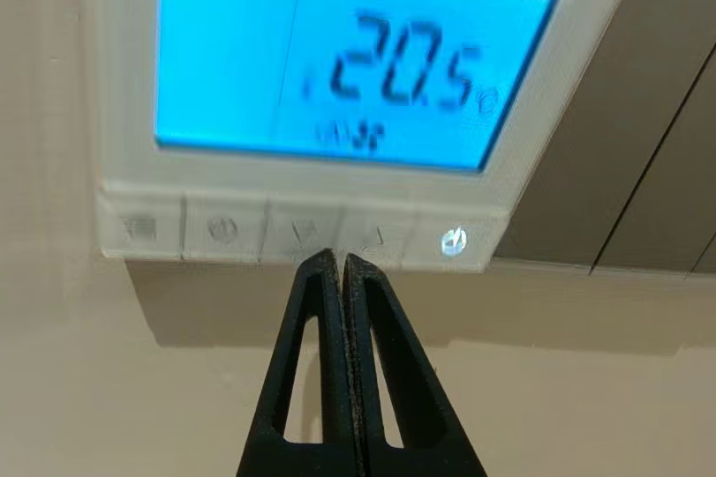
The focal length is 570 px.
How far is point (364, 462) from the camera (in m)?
0.082
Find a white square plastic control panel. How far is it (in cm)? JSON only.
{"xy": [121, 97], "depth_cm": 9.9}
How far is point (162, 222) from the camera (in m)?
0.114
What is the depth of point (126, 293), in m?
0.145
